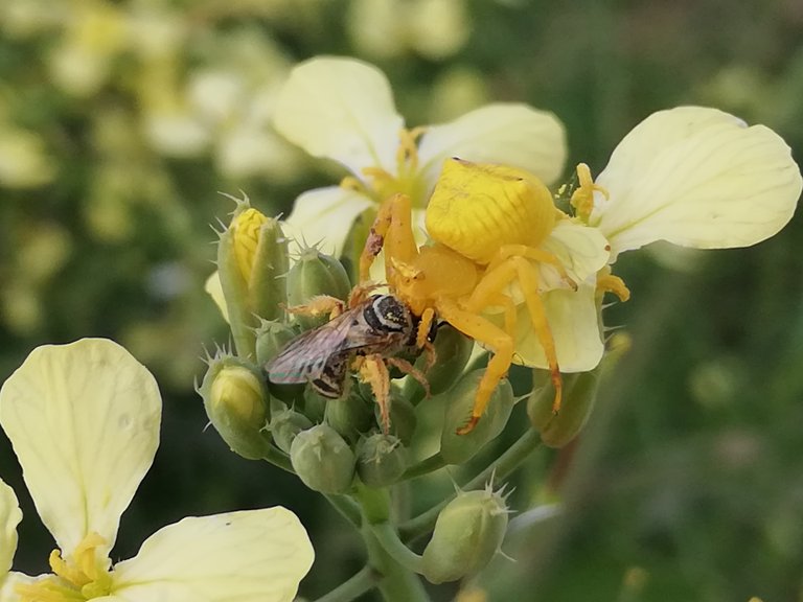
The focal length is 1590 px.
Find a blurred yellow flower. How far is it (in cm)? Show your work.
Location: (389, 148)
Edges: (276, 128), (565, 144)
Size in the image = √((565 − 276)² + (144 − 128)²) = 289 px
True size ≈ 1.8 cm
Distance from the camera = focal length × true size / size in the image = 1590 × 1.8 / 289 = 9.9 cm
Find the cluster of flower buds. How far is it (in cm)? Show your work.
Location: (356, 416)
Edges: (221, 300), (506, 510)
Size in the image = √((506 − 221)² + (510 − 300)²) = 354 px
True size ≈ 1.9 cm
Distance from the camera = focal length × true size / size in the image = 1590 × 1.9 / 354 = 8.5 cm
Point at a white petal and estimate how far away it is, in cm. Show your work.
Location: (696, 182)
Edges: (596, 197), (799, 171)
Size in the image = √((799 − 596)² + (197 − 171)²) = 205 px
True size ≈ 1.1 cm
Distance from the camera = focal length × true size / size in the image = 1590 × 1.1 / 205 = 8.5 cm
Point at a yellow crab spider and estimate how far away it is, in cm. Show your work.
Location: (473, 261)
Edges: (445, 163), (554, 410)
Size in the image = √((554 − 445)² + (410 − 163)²) = 270 px
True size ≈ 1.4 cm
Distance from the camera = focal length × true size / size in the image = 1590 × 1.4 / 270 = 8.2 cm
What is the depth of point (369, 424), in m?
0.085
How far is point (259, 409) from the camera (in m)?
0.083
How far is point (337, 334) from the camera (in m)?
0.083
